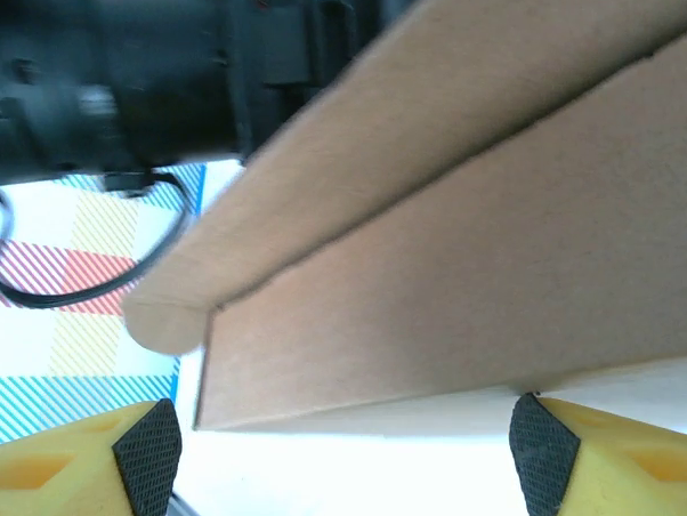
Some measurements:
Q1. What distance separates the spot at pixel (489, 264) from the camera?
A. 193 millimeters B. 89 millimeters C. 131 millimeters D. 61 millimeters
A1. B

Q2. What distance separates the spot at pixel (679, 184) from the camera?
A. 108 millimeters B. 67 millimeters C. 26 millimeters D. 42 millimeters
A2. B

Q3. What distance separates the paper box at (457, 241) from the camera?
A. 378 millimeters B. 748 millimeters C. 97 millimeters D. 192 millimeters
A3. C

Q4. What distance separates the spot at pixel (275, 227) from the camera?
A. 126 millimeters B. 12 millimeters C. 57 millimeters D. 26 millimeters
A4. A

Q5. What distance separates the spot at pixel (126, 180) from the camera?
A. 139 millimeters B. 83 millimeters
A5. A

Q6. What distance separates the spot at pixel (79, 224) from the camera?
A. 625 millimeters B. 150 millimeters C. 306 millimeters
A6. A

